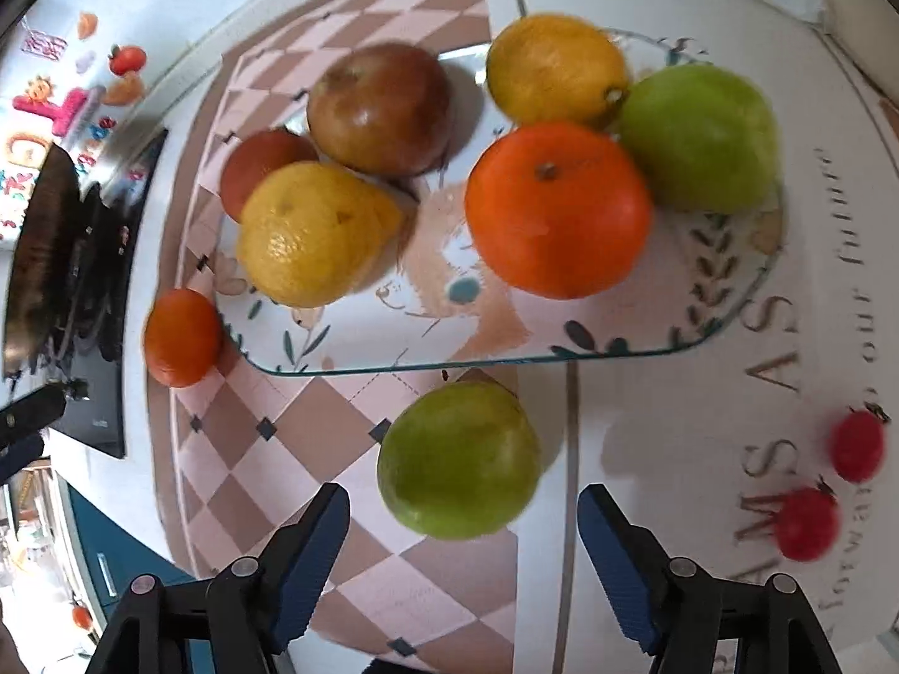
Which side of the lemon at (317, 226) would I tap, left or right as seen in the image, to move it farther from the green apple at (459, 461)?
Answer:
Right.
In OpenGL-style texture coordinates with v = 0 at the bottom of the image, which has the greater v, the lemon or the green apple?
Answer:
The lemon.
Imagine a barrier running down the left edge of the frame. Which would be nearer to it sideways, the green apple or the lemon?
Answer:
The lemon.
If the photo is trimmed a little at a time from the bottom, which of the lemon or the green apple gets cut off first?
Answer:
The green apple.
